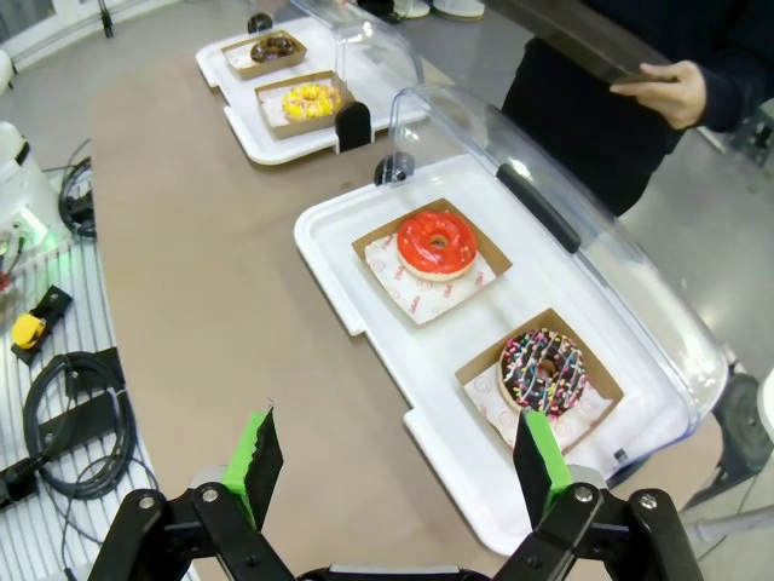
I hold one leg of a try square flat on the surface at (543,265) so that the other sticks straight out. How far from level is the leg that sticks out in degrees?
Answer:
88
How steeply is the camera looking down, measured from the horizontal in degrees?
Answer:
58
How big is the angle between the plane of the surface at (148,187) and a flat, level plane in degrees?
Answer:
0
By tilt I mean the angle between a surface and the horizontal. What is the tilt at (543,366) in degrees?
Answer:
6
